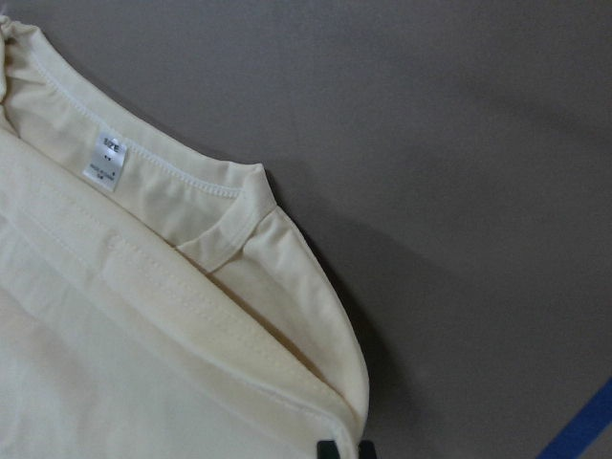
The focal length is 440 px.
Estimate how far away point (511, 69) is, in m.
0.174
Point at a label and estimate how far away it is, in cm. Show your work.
Position in the image: (105, 166)
Opposite edges: (97, 183), (116, 138)
Span in the image = √((116 − 97)² + (183 − 138)²) = 49 px
Real span ≈ 2.8 cm
Distance from the camera = focal length × real span ÷ span in the image = 440 × 2.8 ÷ 49 = 25.1 cm
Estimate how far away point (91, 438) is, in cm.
25.1
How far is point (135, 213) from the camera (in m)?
0.244
